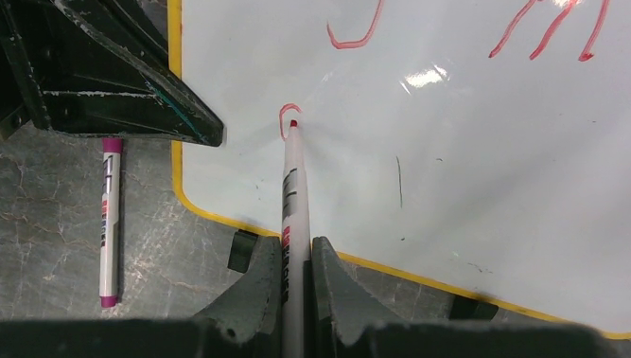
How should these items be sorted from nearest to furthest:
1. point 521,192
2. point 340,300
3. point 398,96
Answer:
point 340,300 → point 398,96 → point 521,192

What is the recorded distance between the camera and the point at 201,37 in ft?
0.578

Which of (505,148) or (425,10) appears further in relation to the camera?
(505,148)

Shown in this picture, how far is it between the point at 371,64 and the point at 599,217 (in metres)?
0.134

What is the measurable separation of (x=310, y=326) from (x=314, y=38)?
115 mm

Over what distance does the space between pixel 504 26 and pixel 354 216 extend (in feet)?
0.387

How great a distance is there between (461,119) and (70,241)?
0.250 metres

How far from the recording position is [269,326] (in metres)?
0.076

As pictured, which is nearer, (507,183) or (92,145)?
(507,183)

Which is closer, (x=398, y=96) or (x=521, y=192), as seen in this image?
(x=398, y=96)

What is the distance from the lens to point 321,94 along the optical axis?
18.3 cm

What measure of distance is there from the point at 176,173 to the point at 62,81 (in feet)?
0.237

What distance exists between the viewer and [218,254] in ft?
0.883

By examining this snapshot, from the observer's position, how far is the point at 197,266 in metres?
0.267

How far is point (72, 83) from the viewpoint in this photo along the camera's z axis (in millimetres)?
187

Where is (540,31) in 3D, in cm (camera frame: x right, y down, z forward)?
(8.1, -5.3, 15.1)

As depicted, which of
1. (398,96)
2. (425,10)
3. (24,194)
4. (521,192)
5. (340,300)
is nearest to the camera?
(340,300)

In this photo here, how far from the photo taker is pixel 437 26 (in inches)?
6.14

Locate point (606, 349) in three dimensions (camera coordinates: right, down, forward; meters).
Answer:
(0.024, 0.014, 0.033)

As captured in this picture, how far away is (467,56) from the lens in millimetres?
161

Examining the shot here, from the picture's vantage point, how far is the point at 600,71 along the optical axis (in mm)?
156

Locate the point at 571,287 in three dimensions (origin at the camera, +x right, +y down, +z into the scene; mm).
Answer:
(146, 62, 232)

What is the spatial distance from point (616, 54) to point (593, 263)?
0.392 ft
